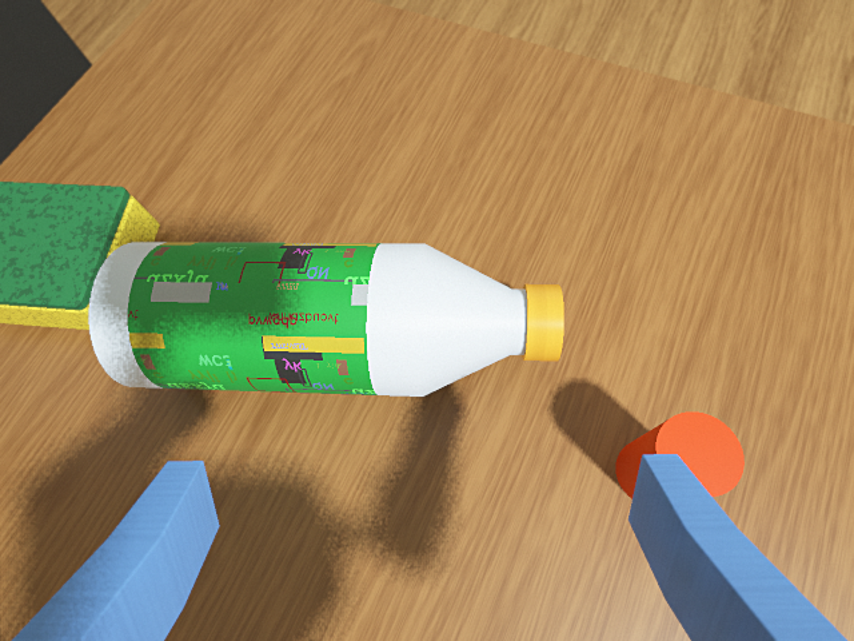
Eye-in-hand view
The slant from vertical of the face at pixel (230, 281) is 88 deg.
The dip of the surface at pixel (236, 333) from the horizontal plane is 34 deg.
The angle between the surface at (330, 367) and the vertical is 31 deg.
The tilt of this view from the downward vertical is 23 deg.
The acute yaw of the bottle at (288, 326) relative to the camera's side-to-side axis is 3 deg.
